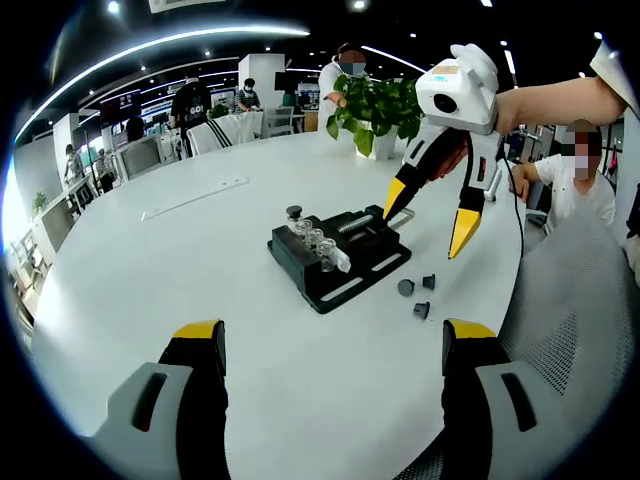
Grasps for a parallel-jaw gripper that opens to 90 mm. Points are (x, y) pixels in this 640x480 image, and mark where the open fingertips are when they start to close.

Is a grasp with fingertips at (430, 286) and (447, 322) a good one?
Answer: No

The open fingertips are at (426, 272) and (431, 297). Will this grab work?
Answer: Yes

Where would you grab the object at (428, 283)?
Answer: [[424, 275], [433, 295]]

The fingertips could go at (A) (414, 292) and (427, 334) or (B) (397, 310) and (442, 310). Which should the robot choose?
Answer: B

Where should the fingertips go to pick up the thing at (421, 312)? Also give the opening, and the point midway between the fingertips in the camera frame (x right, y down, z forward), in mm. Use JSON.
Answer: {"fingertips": [[397, 310], [442, 310]], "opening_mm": 52, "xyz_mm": [96, 82, 194]}

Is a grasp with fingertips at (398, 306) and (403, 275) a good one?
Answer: Yes

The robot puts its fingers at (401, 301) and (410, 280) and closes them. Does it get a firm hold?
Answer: Yes

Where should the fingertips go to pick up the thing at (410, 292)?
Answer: [[398, 308], [412, 275]]

